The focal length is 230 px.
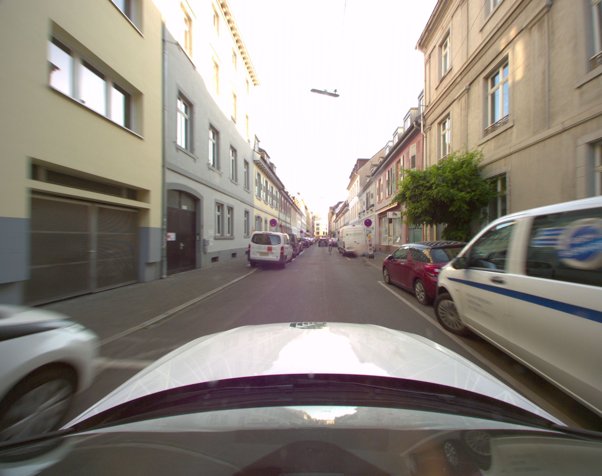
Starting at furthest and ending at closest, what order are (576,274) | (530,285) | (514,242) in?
(514,242) → (530,285) → (576,274)

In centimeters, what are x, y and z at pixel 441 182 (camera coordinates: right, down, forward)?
(470, -184, 778)

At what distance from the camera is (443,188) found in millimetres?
7661

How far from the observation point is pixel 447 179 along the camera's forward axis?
767cm

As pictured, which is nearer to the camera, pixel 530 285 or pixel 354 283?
pixel 530 285

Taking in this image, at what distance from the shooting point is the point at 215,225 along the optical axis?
40.0 ft

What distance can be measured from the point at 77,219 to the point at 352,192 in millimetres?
40363

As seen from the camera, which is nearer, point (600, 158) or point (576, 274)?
point (576, 274)

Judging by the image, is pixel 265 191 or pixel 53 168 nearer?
pixel 53 168

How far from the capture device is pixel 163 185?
798 cm

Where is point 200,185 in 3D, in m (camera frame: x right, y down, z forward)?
(-4.94, -2.37, 10.59)

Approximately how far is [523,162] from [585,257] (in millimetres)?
6931

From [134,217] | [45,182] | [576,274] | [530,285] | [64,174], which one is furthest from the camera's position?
[134,217]

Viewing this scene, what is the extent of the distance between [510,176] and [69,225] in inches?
474

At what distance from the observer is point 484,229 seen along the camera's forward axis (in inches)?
115

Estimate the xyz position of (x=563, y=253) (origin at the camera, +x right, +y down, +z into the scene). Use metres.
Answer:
(2.05, 0.13, 1.79)

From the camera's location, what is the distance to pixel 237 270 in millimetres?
10803

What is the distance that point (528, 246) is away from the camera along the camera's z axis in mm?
2128

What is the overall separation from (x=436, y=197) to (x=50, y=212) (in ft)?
34.9

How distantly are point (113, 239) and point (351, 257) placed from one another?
16220mm

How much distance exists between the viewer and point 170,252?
8863 mm

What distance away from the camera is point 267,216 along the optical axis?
2370cm

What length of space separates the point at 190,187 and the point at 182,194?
1.51ft
